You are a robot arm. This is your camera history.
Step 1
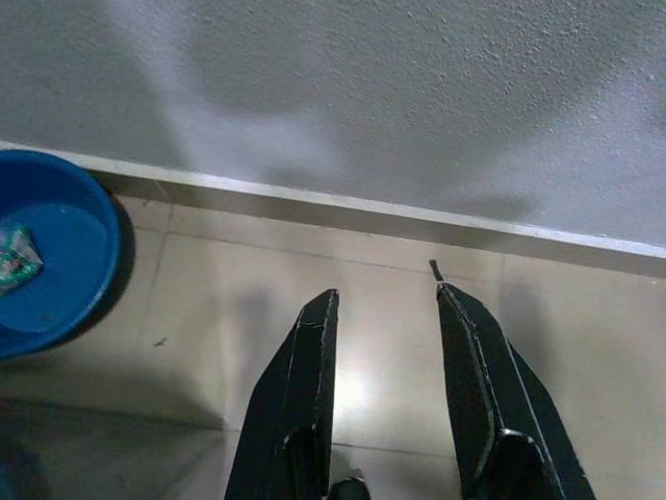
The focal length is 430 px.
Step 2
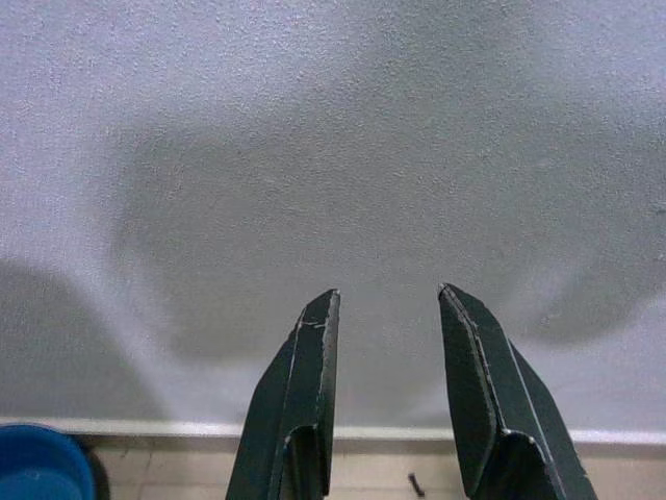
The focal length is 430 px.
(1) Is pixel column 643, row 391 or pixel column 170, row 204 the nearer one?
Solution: pixel column 170, row 204
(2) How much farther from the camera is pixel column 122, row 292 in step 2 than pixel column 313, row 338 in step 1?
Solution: 30 cm
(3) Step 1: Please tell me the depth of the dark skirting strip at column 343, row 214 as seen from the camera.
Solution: 66 cm
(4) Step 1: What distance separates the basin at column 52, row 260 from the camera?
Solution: 67 cm
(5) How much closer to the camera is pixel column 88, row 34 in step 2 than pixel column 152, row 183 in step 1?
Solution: 43 cm
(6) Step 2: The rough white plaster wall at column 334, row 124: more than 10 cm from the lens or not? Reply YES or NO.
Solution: YES
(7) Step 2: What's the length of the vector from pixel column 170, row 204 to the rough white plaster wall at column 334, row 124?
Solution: 13 cm
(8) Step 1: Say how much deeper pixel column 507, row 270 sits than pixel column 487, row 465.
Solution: 68 cm
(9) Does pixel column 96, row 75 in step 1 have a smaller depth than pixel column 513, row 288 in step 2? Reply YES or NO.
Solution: NO
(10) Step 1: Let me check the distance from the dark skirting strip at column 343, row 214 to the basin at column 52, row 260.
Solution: 47 cm
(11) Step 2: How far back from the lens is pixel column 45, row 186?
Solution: 29 cm
